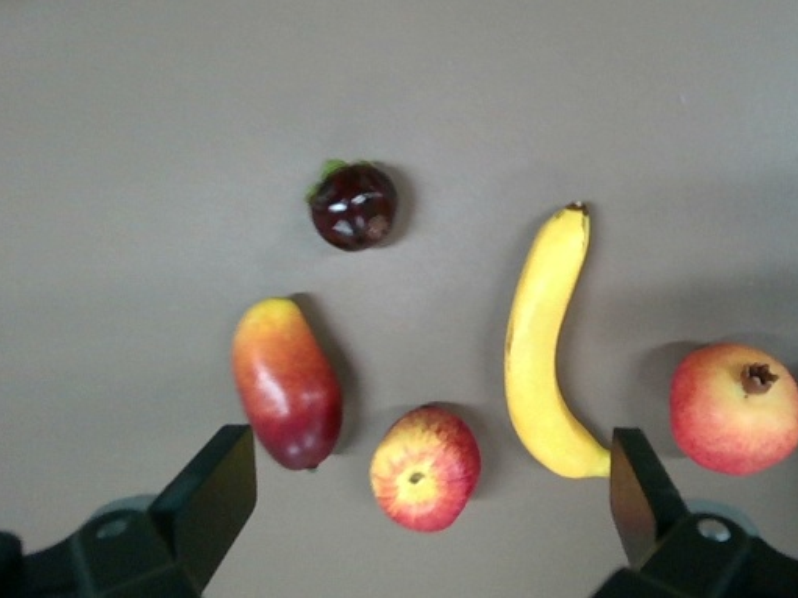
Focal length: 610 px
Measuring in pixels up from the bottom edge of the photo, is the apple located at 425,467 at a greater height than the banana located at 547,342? No.
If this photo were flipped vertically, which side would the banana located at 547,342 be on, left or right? Right.
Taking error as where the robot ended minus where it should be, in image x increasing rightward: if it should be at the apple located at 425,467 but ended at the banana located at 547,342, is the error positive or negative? Positive.
